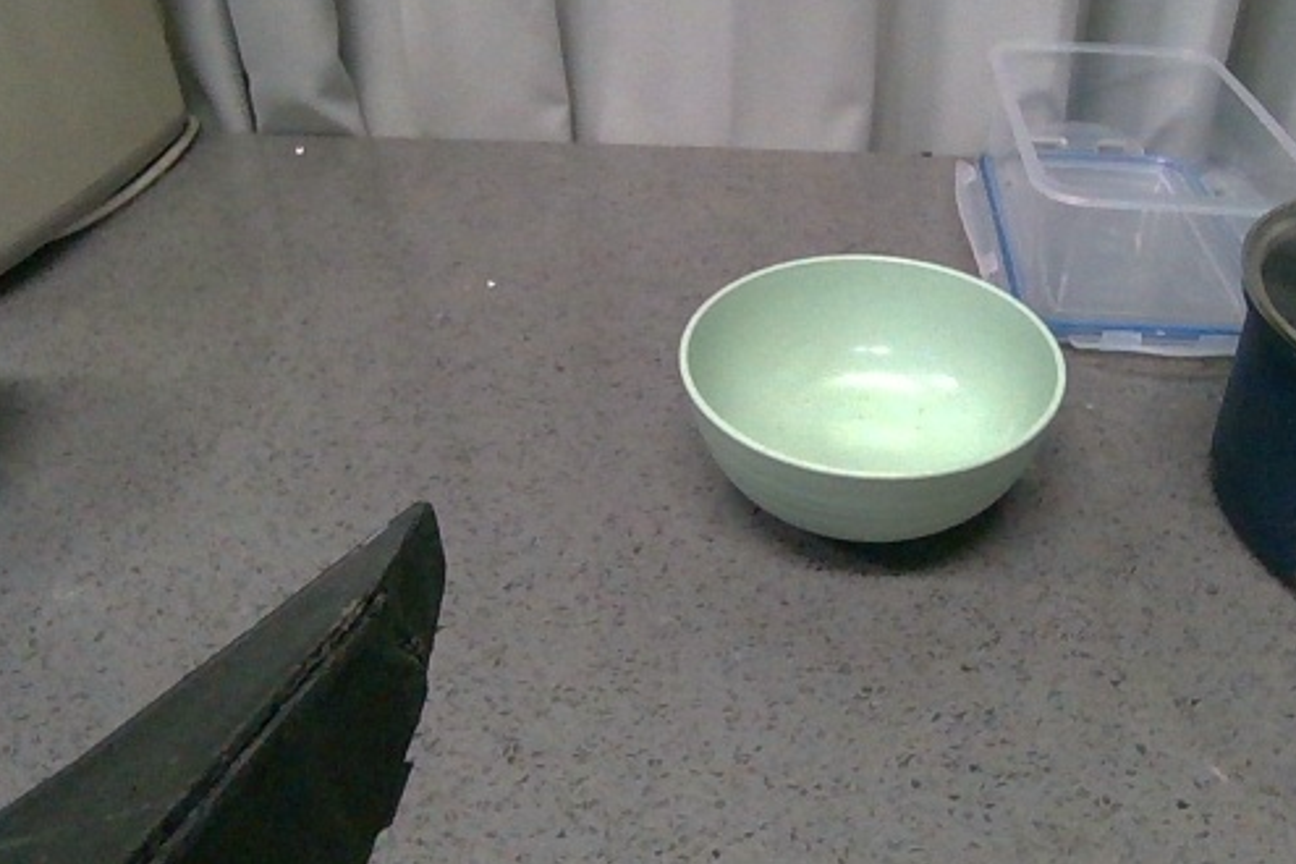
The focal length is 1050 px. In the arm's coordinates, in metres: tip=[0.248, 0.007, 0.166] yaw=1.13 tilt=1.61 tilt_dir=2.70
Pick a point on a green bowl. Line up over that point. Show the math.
Green bowl: at (870, 396)
Spot straight below the gripper: below the image
Error right in the image ≈ 0.030 m
Error up in the image ≈ 0.278 m
Image right, in the arm's axes = (cos(yaw), sin(yaw)) = (cos(1.13), sin(1.13)) = (0.427, 0.904)
Image up, in the arm's axes = (-sin(yaw), cos(yaw)) = (-0.904, 0.427)
Move = error right × image right + error up × image up = 0.030 × (0.427, 0.904) + 0.278 × (-0.904, 0.427) = (-0.239, 0.146) m
New position = tip + move = (0.248, 0.007) + (-0.239, 0.146) = (0.009, 0.153) m
Length of the move = √((-0.239)² + 0.146²) = 0.280 m
Lined up already (within 0.02 m)? 0.280 ≥ 0.02, so no
